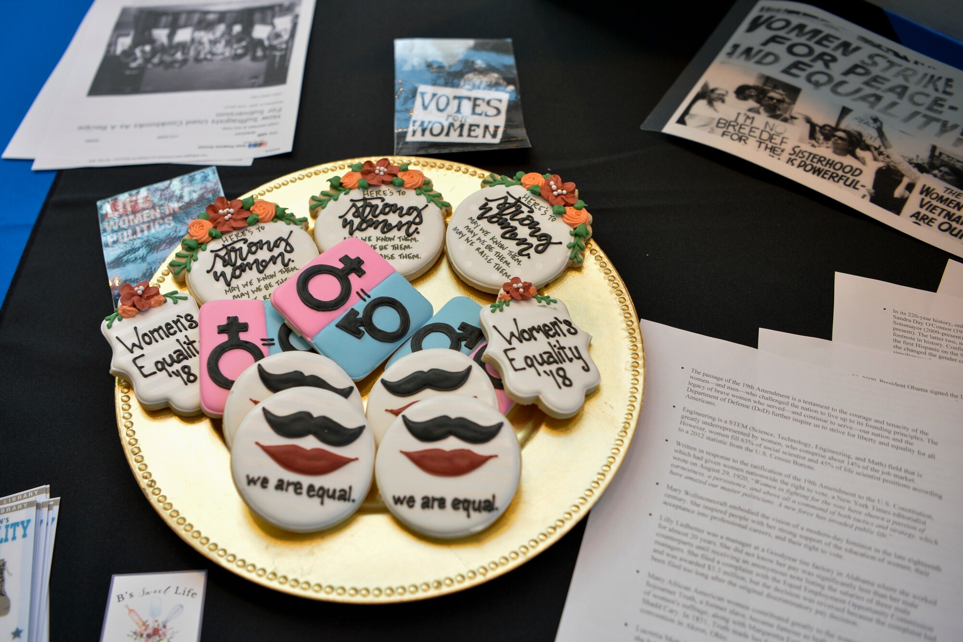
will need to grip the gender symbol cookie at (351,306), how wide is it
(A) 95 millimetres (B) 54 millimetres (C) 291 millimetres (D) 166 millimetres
(A)
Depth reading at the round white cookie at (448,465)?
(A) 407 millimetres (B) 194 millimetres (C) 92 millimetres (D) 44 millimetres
(A)
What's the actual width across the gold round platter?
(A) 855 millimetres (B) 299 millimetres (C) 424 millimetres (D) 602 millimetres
(B)
